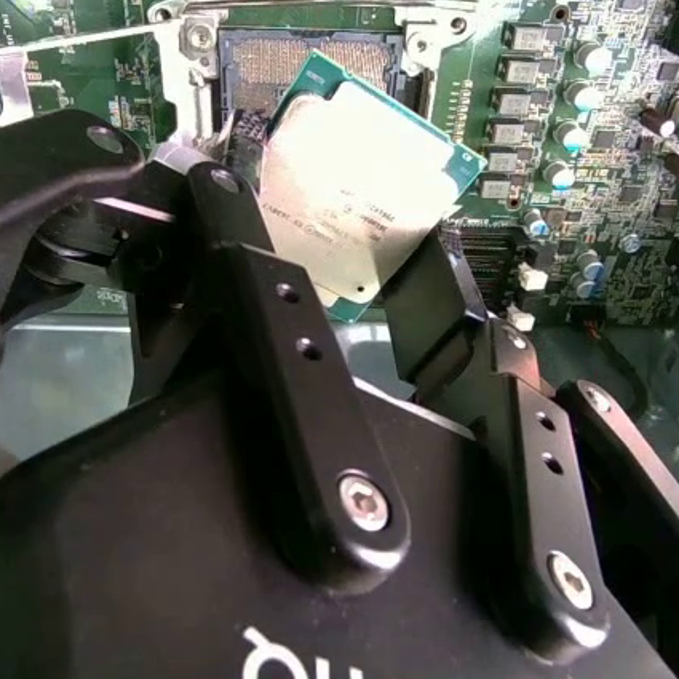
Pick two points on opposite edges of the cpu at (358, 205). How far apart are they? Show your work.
Real size ≈ 4.5 cm
Endpoints: (263, 142), (418, 244)
Size in the image = √((418 - 263)² + (244 - 142)²) = 186 px
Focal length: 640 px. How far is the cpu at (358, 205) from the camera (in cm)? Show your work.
Depth = focal length × real size / size in the image = 640 × 4.5 / 186 = 15.5 cm
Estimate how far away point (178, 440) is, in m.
0.071
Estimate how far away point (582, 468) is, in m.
0.117
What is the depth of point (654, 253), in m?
0.253
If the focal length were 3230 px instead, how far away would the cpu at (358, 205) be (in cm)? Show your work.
Depth = focal length × real size / size in the image = 3230 × 4.5 / 186 = 78.1 cm
